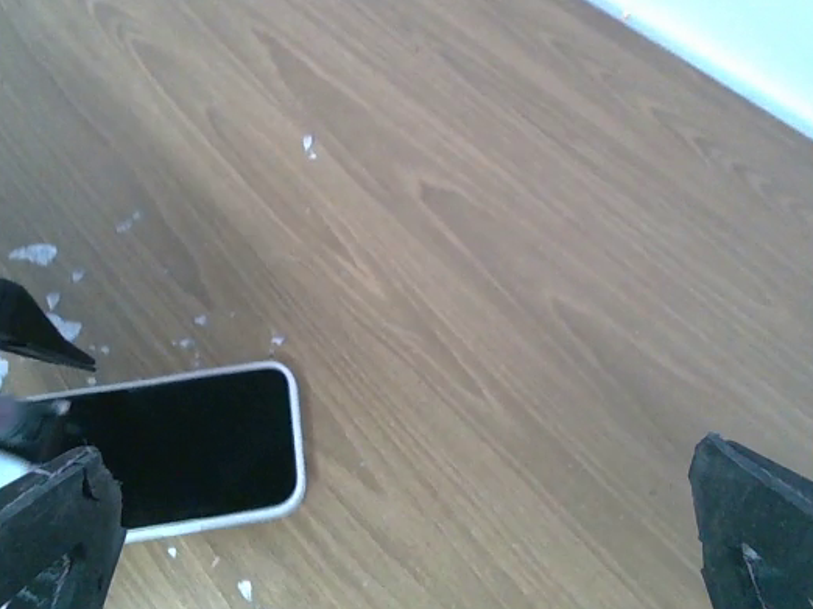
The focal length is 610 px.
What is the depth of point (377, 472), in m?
0.297
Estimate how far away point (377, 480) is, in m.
0.296
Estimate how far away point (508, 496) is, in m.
0.293
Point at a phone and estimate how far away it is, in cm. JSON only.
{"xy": [201, 447], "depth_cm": 29.5}
